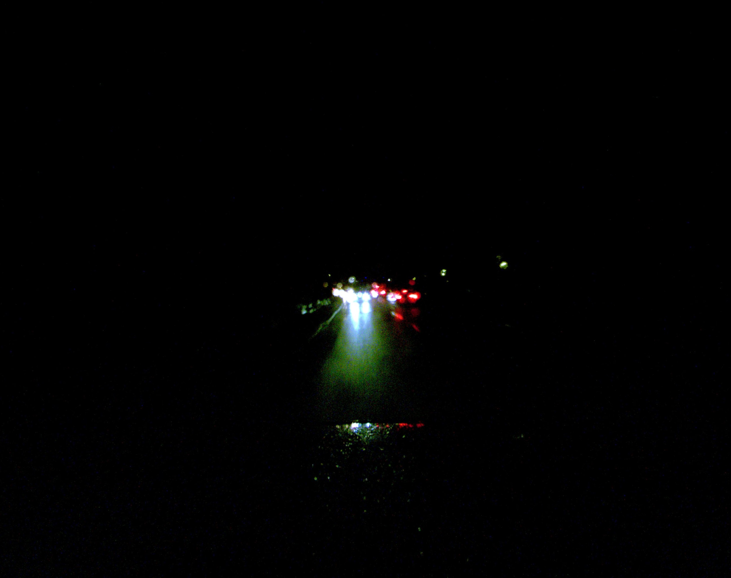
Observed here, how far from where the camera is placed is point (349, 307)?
77.9 ft

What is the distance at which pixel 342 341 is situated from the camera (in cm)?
845

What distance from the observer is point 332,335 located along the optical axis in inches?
382

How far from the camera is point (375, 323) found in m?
12.6

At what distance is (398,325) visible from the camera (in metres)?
11.0

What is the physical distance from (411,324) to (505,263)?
2426 inches

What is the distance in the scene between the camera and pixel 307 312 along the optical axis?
611 inches

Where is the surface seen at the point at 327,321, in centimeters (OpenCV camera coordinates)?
(-194, 144, 1271)

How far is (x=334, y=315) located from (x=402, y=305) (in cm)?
682

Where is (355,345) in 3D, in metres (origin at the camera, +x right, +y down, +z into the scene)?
(-0.36, 1.60, 7.71)

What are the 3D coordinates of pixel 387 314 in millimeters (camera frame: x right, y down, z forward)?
(1210, 1378, 15441)

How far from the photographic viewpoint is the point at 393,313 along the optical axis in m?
15.7

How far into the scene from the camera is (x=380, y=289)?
42659 mm

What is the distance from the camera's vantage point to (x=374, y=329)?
10179 mm

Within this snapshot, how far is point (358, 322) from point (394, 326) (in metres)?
2.93
